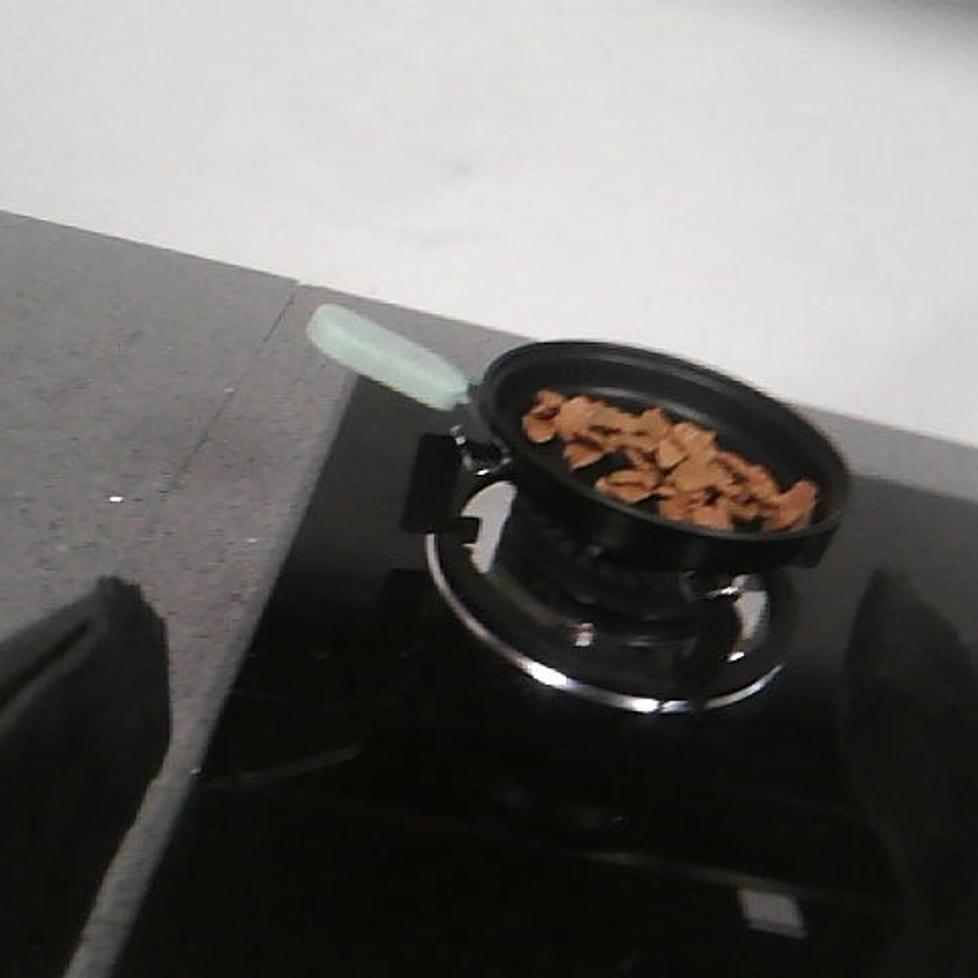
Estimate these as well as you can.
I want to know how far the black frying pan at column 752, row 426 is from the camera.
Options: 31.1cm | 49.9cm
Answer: 49.9cm
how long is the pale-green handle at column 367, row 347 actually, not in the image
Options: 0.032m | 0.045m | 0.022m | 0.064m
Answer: 0.064m
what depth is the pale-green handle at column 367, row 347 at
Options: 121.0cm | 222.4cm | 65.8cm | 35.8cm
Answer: 35.8cm
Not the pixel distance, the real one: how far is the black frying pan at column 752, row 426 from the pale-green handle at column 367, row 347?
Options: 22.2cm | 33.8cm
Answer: 22.2cm
